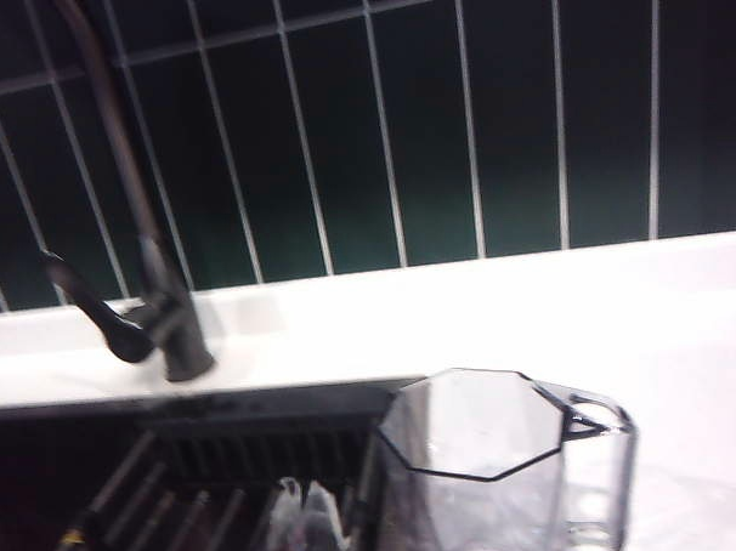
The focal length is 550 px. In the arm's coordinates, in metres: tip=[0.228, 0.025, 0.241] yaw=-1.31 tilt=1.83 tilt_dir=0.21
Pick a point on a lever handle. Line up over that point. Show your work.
Lever handle: at (126, 339)
Where the gripper would land: below the picture
Offset right in the picture ~ -0.202 m
Offset up in the picture ~ 0.342 m
Picture right, in the arm's axes = (cos(yaw), sin(yaw)) = (cos(-1.31), sin(-1.31)) = (0.258, -0.966)
Picture up, in the arm's axes = (-sin(yaw), cos(yaw)) = (0.966, 0.258)
Move = offset right * picture right + offset up * picture up = -0.202 * (0.258, -0.966) + 0.342 * (0.966, 0.258) = (0.278, 0.283) m
Goal = tip + move = (0.228, 0.025) + (0.278, 0.283) = (0.506, 0.308) m
Distance to move = sqrt(0.278**2 + 0.283**2) = 0.397 m
Lined up already (within 0.02 m)? 0.397 >= 0.02, so no
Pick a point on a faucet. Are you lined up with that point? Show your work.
Faucet: at (165, 322)
Where the gripper would land: below the picture
Offset right in the picture ~ -0.181 m
Offset up in the picture ~ 0.374 m
Picture right, in the arm's axes = (cos(yaw), sin(yaw)) = (cos(-1.31), sin(-1.31)) = (0.258, -0.966)
Picture up, in the arm's axes = (-sin(yaw), cos(yaw)) = (0.966, 0.258)
Move = offset right * picture right + offset up * picture up = -0.181 * (0.258, -0.966) + 0.374 * (0.966, 0.258) = (0.315, 0.271) m
Goal = tip + move = (0.228, 0.025) + (0.315, 0.271) = (0.543, 0.296) m
Distance to move = sqrt(0.315**2 + 0.271**2) = 0.416 m
Lined up (within 0.02 m)? 0.416 >= 0.02, so no
